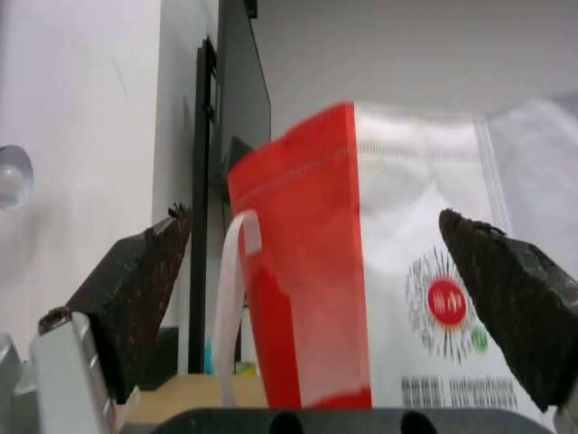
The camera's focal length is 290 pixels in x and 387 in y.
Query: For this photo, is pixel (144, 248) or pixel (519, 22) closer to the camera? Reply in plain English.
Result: Pixel (144, 248), I think.
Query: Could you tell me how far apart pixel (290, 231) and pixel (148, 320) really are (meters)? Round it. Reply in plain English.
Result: Approximately 0.12 metres.
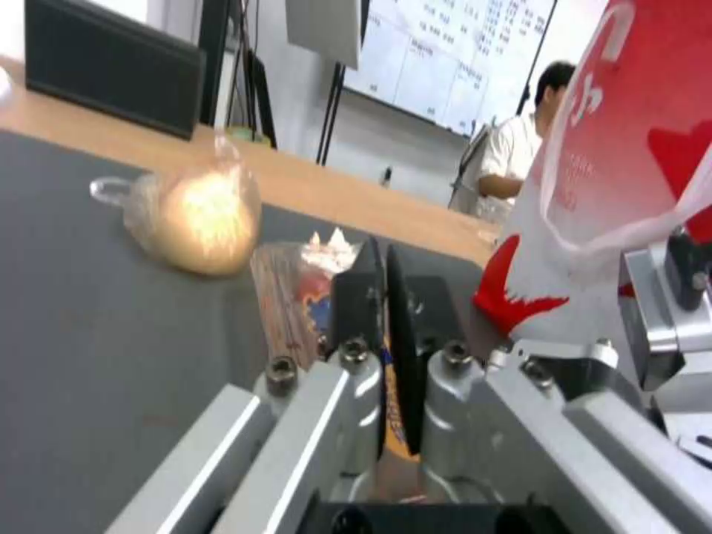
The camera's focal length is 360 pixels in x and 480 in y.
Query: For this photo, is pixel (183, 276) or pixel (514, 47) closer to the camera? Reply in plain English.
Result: Pixel (183, 276), I think.
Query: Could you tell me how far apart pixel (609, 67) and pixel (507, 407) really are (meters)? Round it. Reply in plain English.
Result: Approximately 0.29 metres.
